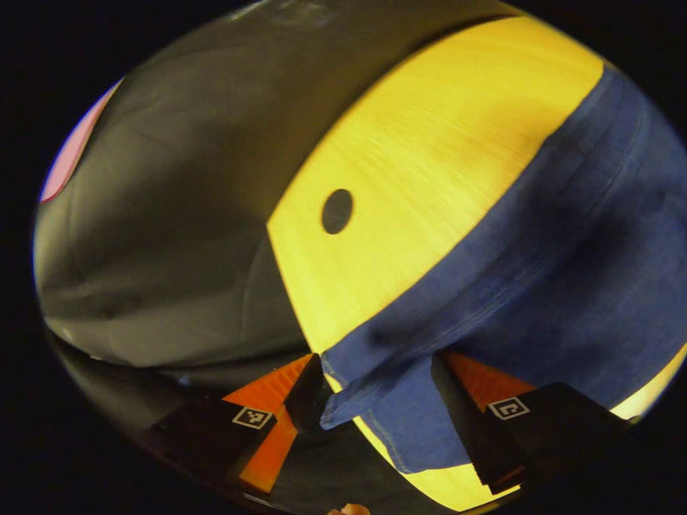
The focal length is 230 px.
Distance of the point at (x=461, y=288) from the lens? -> 106 millimeters
Is the point at (x=532, y=352) located more distant from the camera compared to the point at (x=382, y=411)? -> no
I'd like the distance from the camera to the point at (x=434, y=429). -> 94 millimeters
Taking 300 millimeters as the threshold, is the point at (x=348, y=407) beyond it from the camera? -> no
Range to the point at (x=388, y=413)? -> 128 millimeters
What's the camera depth reading for the point at (x=510, y=353)? -> 75 millimeters
Estimate how far the point at (x=348, y=407) lies from the point at (x=510, y=353) in the physical scene. -> 121 millimeters
